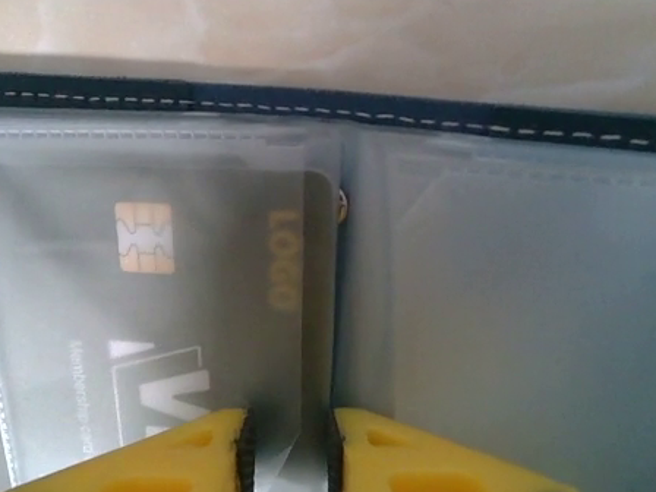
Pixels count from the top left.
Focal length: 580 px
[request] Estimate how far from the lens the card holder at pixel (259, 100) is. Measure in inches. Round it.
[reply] Roughly 3 inches from the viewpoint.
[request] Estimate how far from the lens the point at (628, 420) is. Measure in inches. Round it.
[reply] Roughly 3 inches from the viewpoint.
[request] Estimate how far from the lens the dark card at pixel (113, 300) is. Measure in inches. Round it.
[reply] Roughly 3 inches from the viewpoint.
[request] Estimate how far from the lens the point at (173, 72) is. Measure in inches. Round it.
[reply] Roughly 3 inches from the viewpoint.
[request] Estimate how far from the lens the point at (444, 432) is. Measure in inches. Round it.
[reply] Roughly 4 inches from the viewpoint.
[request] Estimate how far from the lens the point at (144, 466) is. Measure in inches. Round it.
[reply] Roughly 3 inches from the viewpoint.
